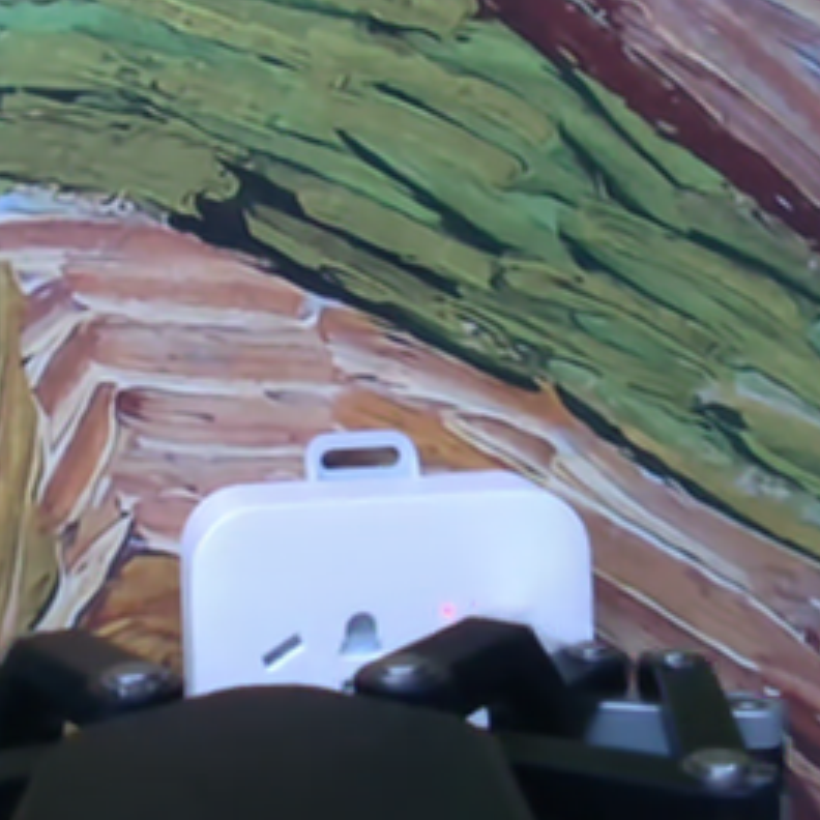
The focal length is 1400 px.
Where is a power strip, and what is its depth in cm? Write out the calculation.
Location: (368, 554)
Endpoints: (183, 567), (590, 549)
Span in pixels = √((590 − 183)² + (567 − 549)²) = 407 px
Actual span ≈ 7.2 cm
Distance from the camera = focal length × actual span / span in pixels = 1400 × 7.2 / 407 = 24.8 cm
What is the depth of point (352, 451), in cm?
27.4
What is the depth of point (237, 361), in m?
0.271
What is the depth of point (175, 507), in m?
0.269
